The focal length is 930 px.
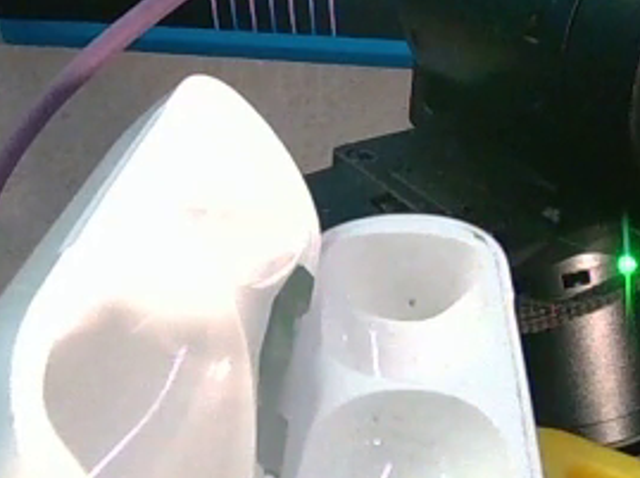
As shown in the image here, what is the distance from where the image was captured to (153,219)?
74 mm

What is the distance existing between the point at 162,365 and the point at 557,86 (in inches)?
4.58

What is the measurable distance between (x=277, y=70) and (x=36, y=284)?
68.2 centimetres

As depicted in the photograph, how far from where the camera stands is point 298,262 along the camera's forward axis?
3.52 inches

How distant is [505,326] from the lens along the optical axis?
3.20 inches

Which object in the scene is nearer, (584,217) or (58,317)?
(58,317)

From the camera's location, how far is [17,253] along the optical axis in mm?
566

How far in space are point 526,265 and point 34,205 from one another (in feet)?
1.63

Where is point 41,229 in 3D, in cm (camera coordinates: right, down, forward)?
(-16.9, -0.7, 58.1)

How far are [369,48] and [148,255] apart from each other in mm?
722

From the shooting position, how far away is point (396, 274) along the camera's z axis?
0.10 metres

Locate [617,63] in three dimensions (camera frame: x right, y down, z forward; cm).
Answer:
(5.0, -2.9, 15.0)

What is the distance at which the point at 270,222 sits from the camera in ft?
0.29

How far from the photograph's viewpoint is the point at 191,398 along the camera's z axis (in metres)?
0.07

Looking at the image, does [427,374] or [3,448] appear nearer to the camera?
[3,448]

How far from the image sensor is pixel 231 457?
0.07 metres

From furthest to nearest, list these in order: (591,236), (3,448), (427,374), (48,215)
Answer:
(48,215)
(591,236)
(427,374)
(3,448)
